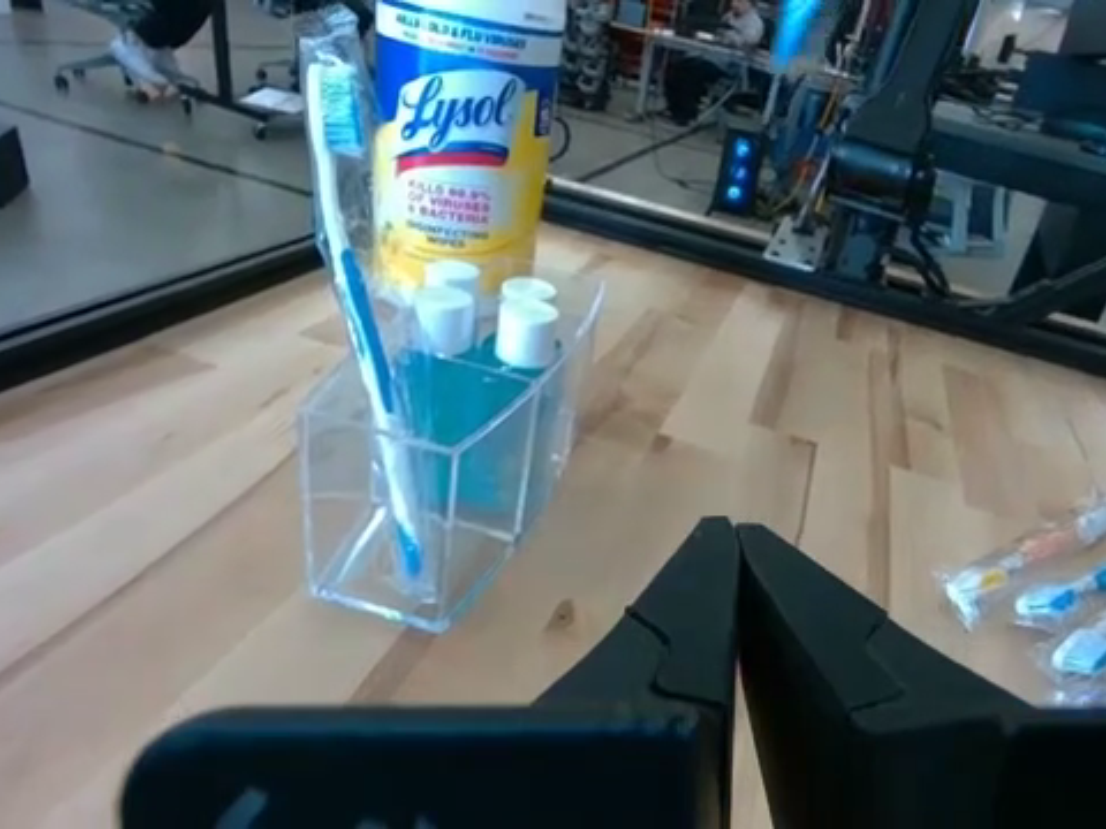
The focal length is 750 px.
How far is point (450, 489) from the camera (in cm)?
23.8
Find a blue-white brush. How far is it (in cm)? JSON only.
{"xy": [332, 116], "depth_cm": 25.7}
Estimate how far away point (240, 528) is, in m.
0.289
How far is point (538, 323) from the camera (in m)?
0.284
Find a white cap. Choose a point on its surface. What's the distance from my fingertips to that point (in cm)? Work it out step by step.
Where the fingertips would meet: at (734, 552), depth ≈ 11.0 cm
White cap: at (528, 318), depth ≈ 28.3 cm
Ahead = object depth − fingertip depth = 28.3 − 11.0 = 17.3 cm
Right of the fingertips ≈ -6.2 cm
Down from the fingertips ≈ -5.8 cm
Straight-line distance = √(ahead² + right² + down²) = √(17.3² + (-6.2)² + (-5.8)²) = 19.3 cm
